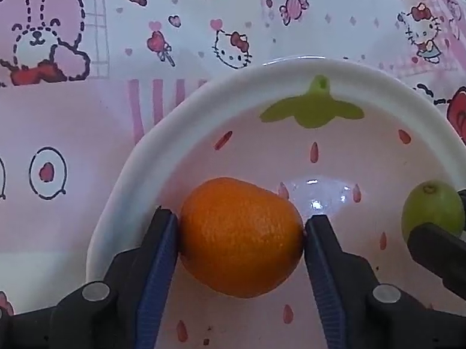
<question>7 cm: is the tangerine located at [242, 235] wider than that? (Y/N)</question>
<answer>N</answer>
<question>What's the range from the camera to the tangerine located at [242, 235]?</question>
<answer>10.3 cm</answer>
